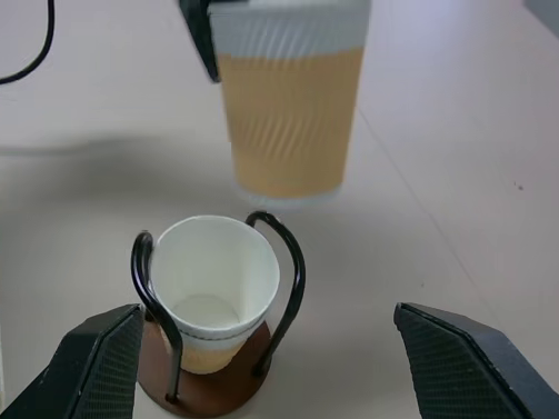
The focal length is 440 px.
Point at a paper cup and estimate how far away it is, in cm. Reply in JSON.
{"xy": [289, 56], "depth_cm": 16.8}
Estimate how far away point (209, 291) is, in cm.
33.3
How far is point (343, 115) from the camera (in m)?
0.19
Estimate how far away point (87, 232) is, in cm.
37.1
